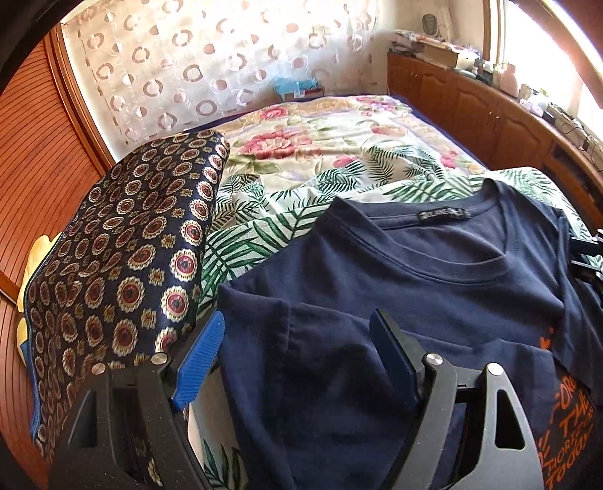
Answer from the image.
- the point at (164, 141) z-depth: 168 mm.
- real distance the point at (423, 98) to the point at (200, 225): 1881 mm.
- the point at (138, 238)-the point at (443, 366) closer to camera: The point at (443, 366).
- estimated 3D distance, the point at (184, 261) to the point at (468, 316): 173 mm.
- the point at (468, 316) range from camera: 119 mm.
